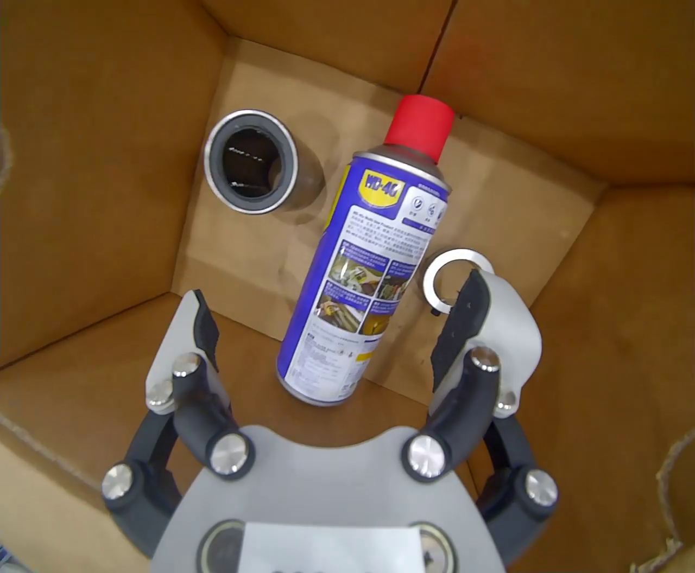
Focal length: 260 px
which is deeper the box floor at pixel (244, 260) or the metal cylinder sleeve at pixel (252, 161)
box floor
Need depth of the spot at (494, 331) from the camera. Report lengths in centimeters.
7.4
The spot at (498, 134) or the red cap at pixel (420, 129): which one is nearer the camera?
red cap at pixel (420, 129)
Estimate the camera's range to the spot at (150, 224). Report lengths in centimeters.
18.3
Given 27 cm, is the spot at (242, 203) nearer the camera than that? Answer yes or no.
Yes
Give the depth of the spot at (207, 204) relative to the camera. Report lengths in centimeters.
21.0
